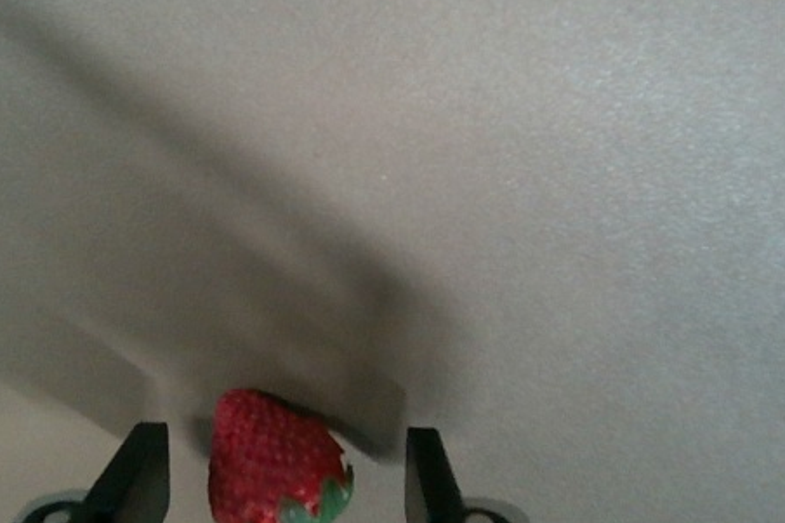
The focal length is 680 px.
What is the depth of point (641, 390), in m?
0.153
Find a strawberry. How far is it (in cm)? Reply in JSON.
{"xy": [273, 476], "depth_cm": 14.5}
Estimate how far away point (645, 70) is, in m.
0.130
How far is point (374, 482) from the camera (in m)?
0.167
